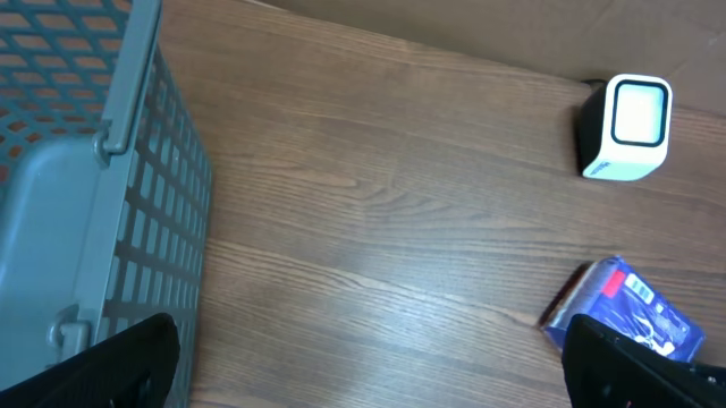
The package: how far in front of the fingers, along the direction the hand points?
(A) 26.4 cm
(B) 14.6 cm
(A)
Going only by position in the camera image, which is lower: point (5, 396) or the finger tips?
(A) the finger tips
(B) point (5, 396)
(B)
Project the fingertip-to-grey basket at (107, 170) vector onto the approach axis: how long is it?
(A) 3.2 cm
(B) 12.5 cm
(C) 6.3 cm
(B)
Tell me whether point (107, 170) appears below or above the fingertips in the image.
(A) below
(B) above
(B)
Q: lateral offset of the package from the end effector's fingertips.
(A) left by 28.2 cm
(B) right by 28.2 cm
(B)
